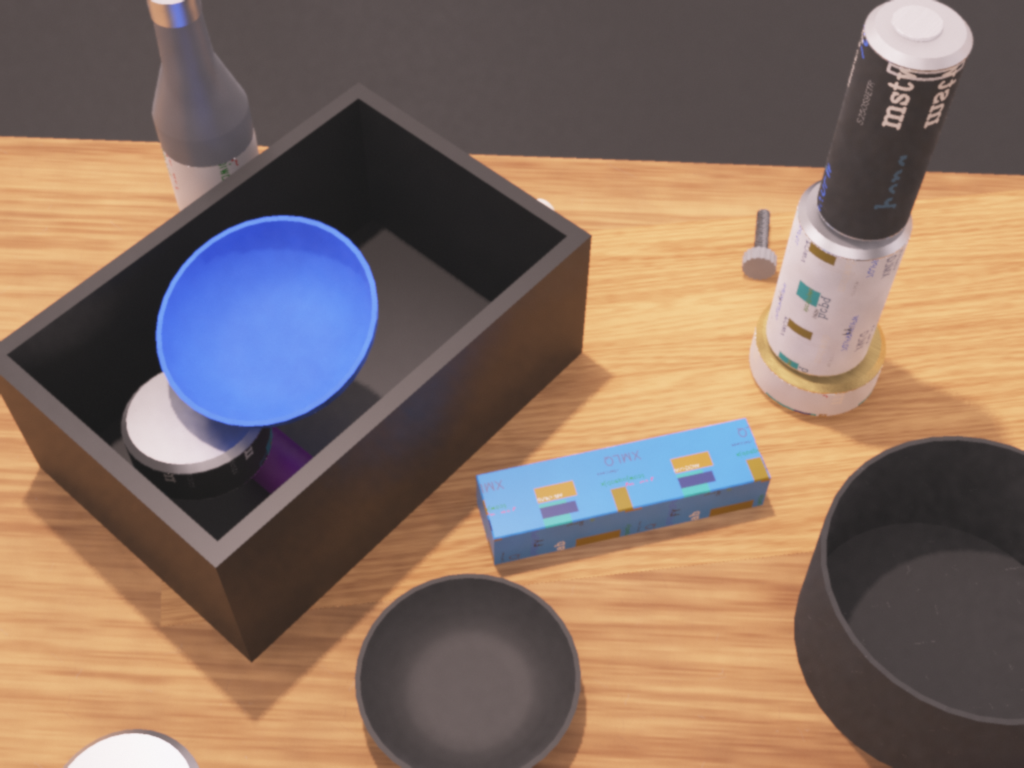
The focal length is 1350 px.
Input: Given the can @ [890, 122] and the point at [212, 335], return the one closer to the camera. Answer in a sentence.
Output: The can @ [890, 122] is nearer the lens.
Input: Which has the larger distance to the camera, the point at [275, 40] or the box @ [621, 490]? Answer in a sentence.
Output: It would be the point at [275, 40].
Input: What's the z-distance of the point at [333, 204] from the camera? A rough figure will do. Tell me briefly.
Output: Approximately 93 centimeters.
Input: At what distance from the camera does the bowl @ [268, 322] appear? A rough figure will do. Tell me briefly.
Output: 82 centimeters or so.
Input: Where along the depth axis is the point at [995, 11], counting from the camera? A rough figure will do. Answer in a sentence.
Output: It's about 218 centimeters away.
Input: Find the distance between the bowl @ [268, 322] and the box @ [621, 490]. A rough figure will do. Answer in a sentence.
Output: It comes to 24 centimeters.
